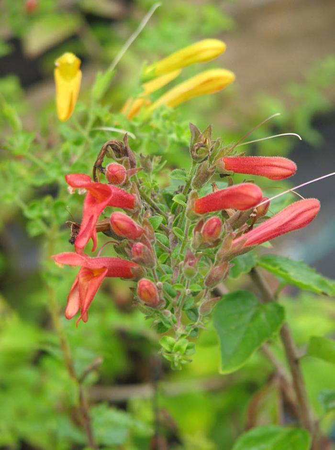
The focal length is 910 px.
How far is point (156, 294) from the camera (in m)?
0.300
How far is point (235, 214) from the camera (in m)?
0.319
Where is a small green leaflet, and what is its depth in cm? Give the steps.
Location: (243, 326)
Edge pixels: (220, 371), (258, 301)
Size in pixels = √((258 - 220)² + (371 - 301)²) = 80 px
Actual size ≈ 3.1 cm
Depth = focal length · actual size / size in pixels = 910 · 3.1 / 80 = 35.3 cm
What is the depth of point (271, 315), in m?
0.354
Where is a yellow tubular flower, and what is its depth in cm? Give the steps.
Location: (195, 88)
Edge pixels: (146, 112), (232, 72)
Size in pixels = √((232 - 146)² + (112 - 72)²) = 95 px
Actual size ≈ 4.0 cm
Depth = focal length · actual size / size in pixels = 910 · 4.0 / 95 = 38.3 cm
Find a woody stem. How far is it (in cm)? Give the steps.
Location: (291, 360)
Edge pixels: (256, 269), (315, 448)
Size in pixels = √((315 - 256)² + (448 - 269)²) = 188 px
Actual size ≈ 7.8 cm
Depth = focal length · actual size / size in pixels = 910 · 7.8 / 188 = 37.8 cm
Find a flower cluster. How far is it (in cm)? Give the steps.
Location: (173, 231)
Edge pixels: (70, 289), (294, 172)
Size in pixels = √((294 - 70)² + (289 - 172)²) = 253 px
Actual size ≈ 8.7 cm
Depth = focal length · actual size / size in pixels = 910 · 8.7 / 253 = 31.3 cm
